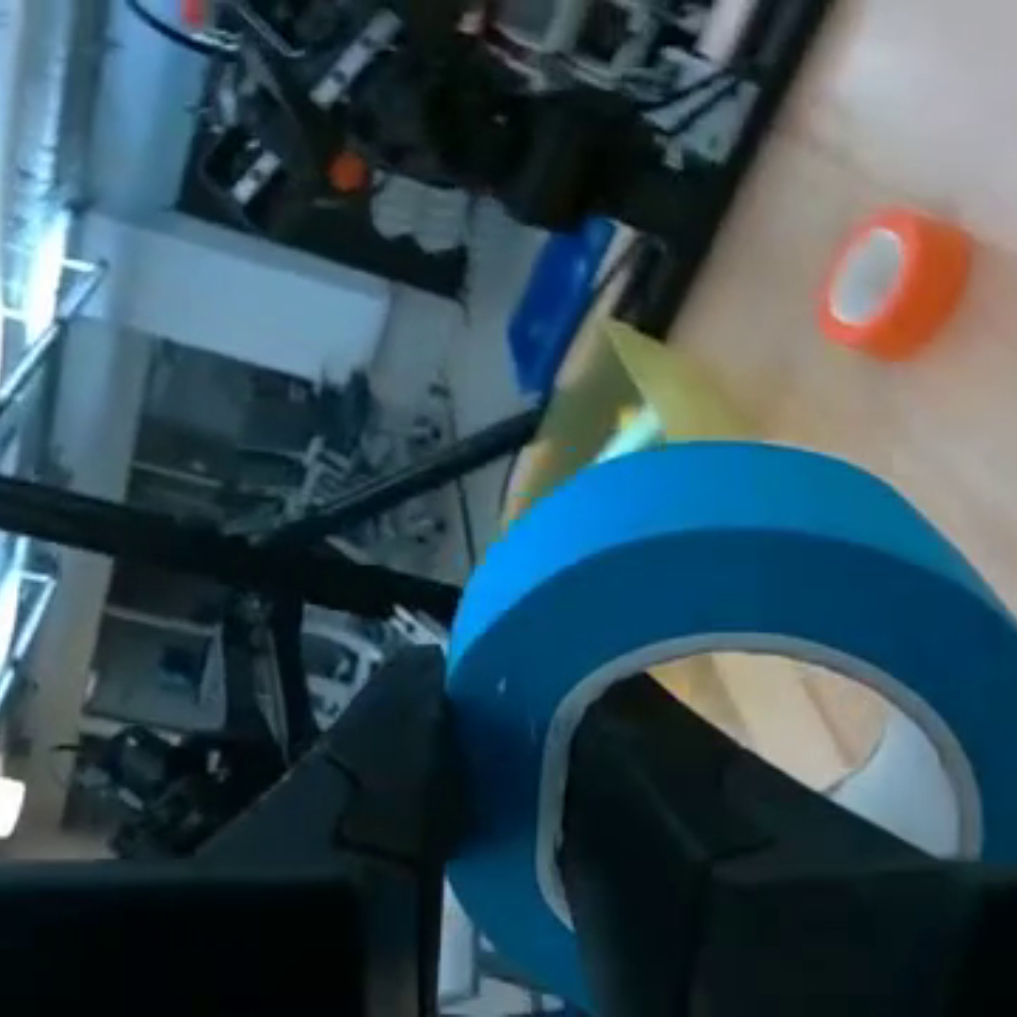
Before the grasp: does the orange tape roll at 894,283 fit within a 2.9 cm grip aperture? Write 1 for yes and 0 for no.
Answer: 0
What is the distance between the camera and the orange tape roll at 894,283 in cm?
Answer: 38.8 cm
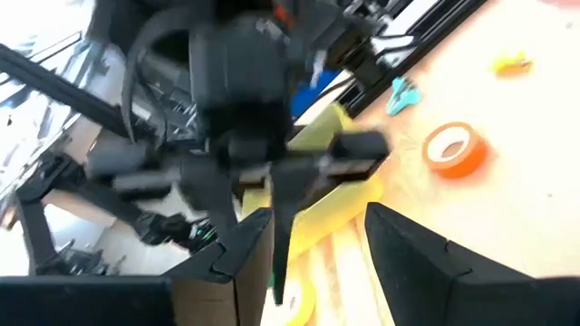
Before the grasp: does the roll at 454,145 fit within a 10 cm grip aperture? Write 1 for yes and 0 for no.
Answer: 1
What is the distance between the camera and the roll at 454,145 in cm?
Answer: 31.6 cm
